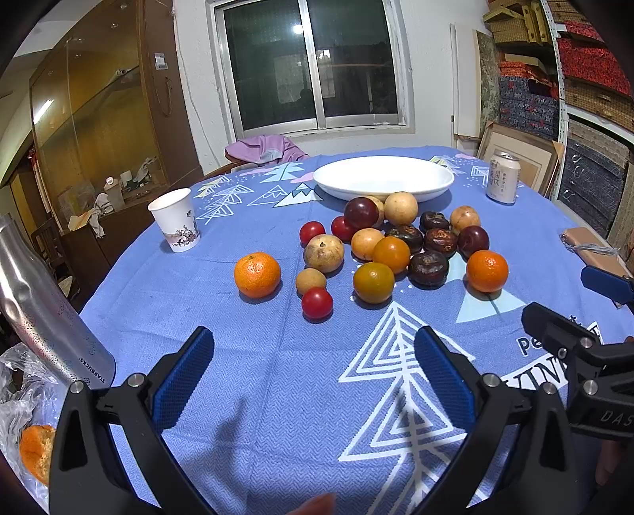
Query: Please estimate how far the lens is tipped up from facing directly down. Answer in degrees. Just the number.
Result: 54
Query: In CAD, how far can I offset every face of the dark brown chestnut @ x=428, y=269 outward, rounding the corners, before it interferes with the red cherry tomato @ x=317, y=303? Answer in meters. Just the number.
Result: 0.081
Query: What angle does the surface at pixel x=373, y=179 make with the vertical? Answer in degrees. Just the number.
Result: 86
